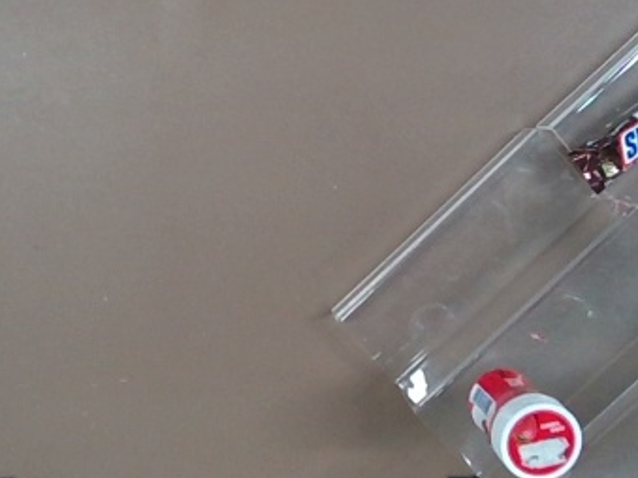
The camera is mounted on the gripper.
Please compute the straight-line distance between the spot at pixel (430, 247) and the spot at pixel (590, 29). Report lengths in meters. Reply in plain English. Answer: Going straight from the spot at pixel (430, 247) to the spot at pixel (590, 29) covers 0.216 m.
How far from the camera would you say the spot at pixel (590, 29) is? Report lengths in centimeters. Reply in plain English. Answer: Along the camera's viewing axis, the spot at pixel (590, 29) is 61.0 cm out.
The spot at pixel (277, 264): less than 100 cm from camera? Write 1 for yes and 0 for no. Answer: 1
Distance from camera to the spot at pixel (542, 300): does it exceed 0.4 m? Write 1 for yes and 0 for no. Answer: 1
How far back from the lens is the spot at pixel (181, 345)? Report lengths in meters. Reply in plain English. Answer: From where the picture was taken, the spot at pixel (181, 345) is about 0.619 m away.
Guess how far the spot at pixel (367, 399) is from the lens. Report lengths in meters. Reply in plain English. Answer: The spot at pixel (367, 399) sits 0.628 m from the camera.
